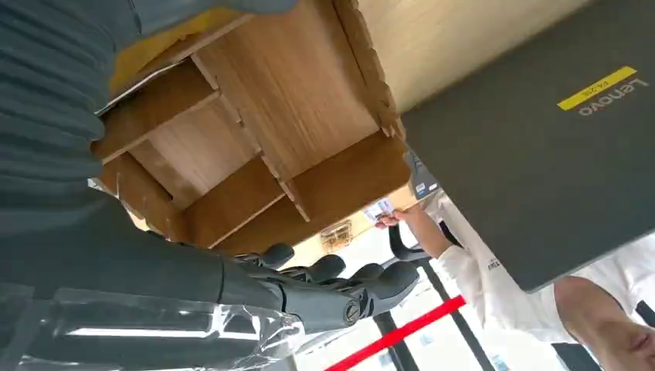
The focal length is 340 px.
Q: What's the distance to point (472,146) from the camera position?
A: ~0.36 m
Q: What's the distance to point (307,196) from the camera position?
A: ~0.30 m
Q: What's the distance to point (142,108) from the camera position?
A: ~0.22 m
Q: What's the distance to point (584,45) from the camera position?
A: ~0.37 m
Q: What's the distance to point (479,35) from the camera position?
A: ~0.36 m
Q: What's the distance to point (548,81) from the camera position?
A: ~0.36 m
